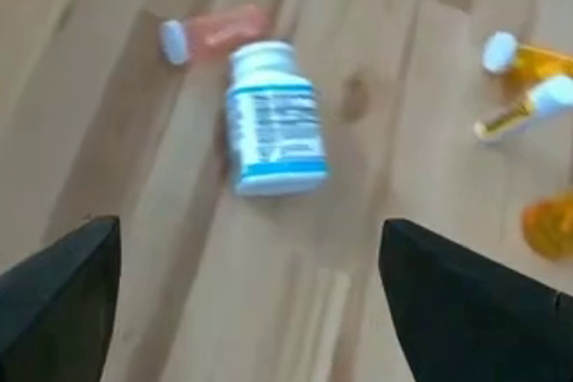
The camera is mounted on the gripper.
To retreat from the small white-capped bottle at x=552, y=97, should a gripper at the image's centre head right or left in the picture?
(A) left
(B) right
A
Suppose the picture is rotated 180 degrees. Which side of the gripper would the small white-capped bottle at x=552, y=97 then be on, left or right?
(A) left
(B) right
A
